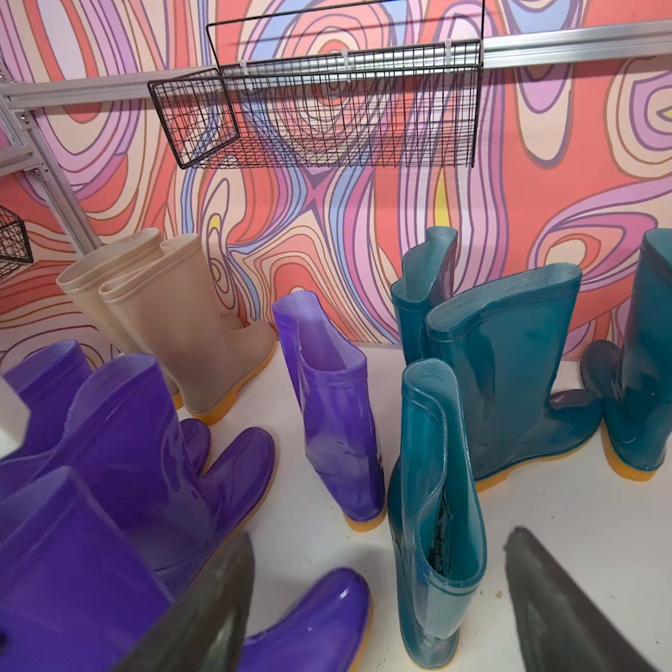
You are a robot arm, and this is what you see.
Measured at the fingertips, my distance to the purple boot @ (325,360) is twenty-five centimetres.
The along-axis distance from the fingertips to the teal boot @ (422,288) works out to thirty-two centimetres.
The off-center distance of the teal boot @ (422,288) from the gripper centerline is four centimetres right.
